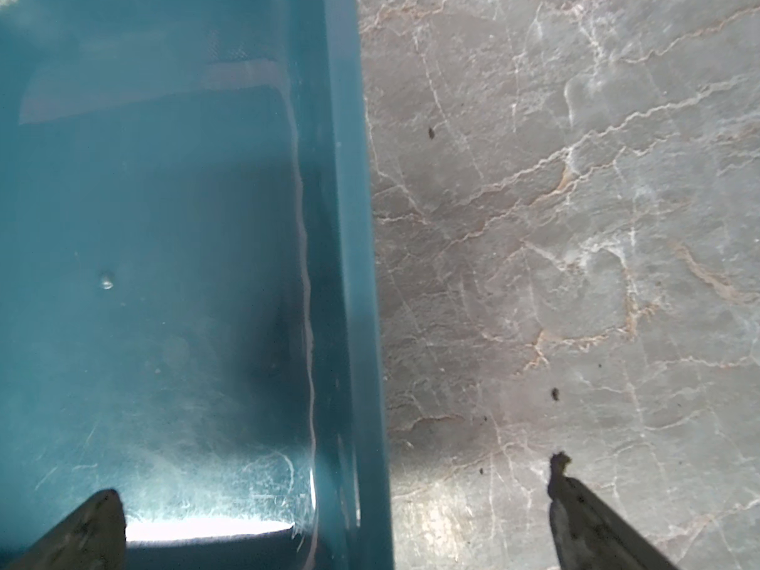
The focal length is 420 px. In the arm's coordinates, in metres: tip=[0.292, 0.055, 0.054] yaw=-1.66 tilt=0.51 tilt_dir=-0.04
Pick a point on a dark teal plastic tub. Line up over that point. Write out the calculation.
Dark teal plastic tub: pixel (59, 269)
Going straight down, the gripper lands at: (338, 462)
Offset right in the picture ≈ -0.094 m
Offset up in the picture ≈ 0.057 m
Picture right, in the arm's axes = (cos(yaw), sin(yaw)) = (cos(-1.66), sin(-1.66)) = (-0.089, -0.996)
Picture up, in the arm's axes = (-sin(yaw), cos(yaw)) = (0.996, -0.089)
Move = offset right * picture right + offset up * picture up = -0.094 * (-0.089, -0.996) + 0.057 * (0.996, -0.089) = (0.065, 0.089) m
Goal = tip + move = (0.292, 0.055) + (0.065, 0.089) = (0.357, 0.144) m
Length of the move = sqrt(0.065^2 + 0.089^2) = 0.110 m
Lined up to begin with (within 0.02 m)? 0.110 >= 0.02, so no
